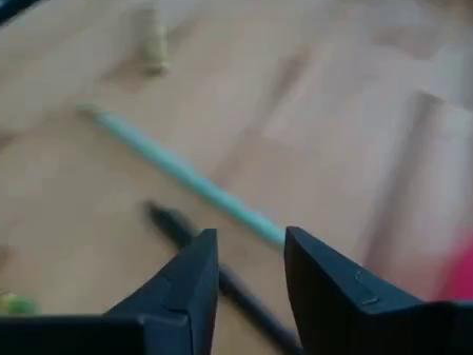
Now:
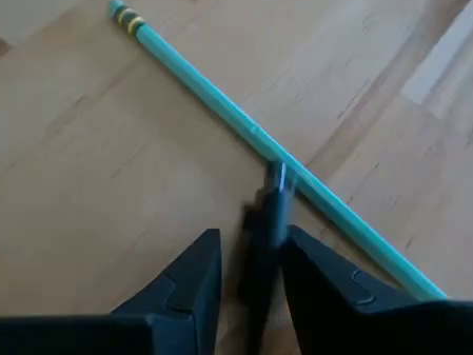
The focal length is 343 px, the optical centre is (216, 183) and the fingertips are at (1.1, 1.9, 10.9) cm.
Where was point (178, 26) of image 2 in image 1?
[124, 109]
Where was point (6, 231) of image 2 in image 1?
[35, 245]
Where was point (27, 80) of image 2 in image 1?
[30, 155]
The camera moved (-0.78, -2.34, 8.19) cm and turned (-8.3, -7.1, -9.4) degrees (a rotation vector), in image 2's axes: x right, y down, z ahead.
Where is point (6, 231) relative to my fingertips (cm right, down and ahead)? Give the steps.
Match in image 1: (35, 245)
Lens distortion: small
With the camera's turn undone = (35, 245) rotated by (8.3, 7.1, 9.4) degrees = (84, 168)
Parallax in x = 84 - 6 = 78 px
Pixels from centre = 84 - 216 = -132 px
Depth = (focal length * move right - pixels from centre * move ahead) / parallax = (343 * (-0.78) - (-132) * 8.19) / 78 = (-267.54 - (-1081.08)) / 78 = 813.54 / 78 = 10.4 cm
Right of the camera = (x - centre x) * depth / focal length = (6 - 216) * 10.4 / 343 = -6.4 cm
Down from the camera = (y - centre y) * depth / focal length = (231 - 183) * 10.4 / 343 = 1.5 cm
From the fingertips = (right, down, depth) - fingertips = (-6.4, 1.5, 10.4) - (1.1, 1.9, 10.9) = (-7.5, -0.4, -0.5) cm
Between the fingers? no
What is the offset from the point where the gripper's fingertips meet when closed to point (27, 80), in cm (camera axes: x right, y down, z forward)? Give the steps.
Match in image 1: (30, 155)
Lens distortion: small
With the camera's turn undone = (30, 155) rotated by (8.3, 7.1, 9.4) degrees = (88, 81)
Parallax in x = 88 - 27 = 61 px
Pixels from centre = 88 - 216 = -128 px
Depth = (focal length * move right - pixels from centre * move ahead) / parallax = (343 * (-0.78) - (-128) * 8.19) / 61 = (-267.54 - (-1048.32)) / 61 = 780.78 / 61 = 12.8 cm
Right of the camera = (x - centre x) * depth / focal length = (27 - 216) * 12.8 / 343 = -7.1 cm
Down from the camera = (y - centre y) * depth / focal length = (80 - 183) * 12.8 / 343 = -3.8 cm
From the fingertips = (right, down, depth) - fingertips = (-7.1, -3.8, 12.8) - (1.1, 1.9, 10.9) = (-8.2, -5.7, 1.9) cm
Between the fingers? no
